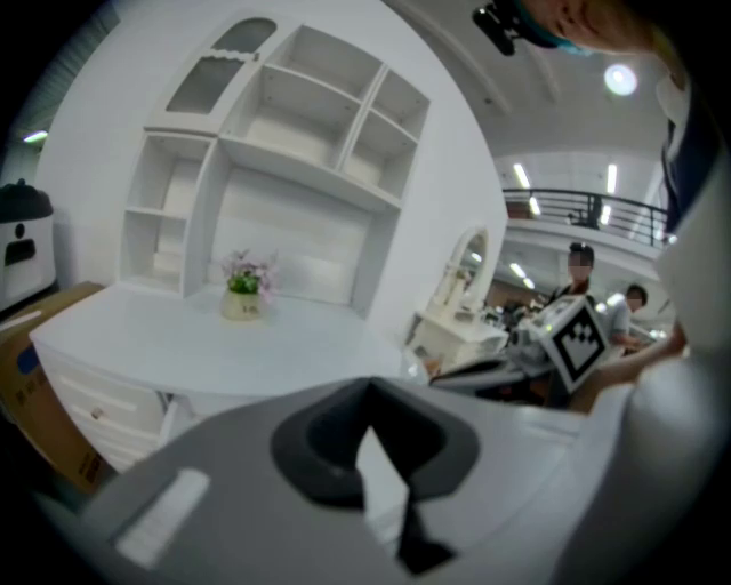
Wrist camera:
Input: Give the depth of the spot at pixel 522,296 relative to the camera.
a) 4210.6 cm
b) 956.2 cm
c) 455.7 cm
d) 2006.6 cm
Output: c)
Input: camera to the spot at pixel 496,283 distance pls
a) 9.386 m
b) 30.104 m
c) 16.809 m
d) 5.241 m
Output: d)
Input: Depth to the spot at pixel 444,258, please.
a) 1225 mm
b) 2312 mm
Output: a)
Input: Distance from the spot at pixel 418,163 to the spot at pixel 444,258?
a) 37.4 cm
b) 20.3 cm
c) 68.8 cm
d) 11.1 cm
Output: c)
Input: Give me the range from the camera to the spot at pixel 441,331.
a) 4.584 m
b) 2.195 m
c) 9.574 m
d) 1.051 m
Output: d)
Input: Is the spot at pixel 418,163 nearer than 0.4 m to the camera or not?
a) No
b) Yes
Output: a)
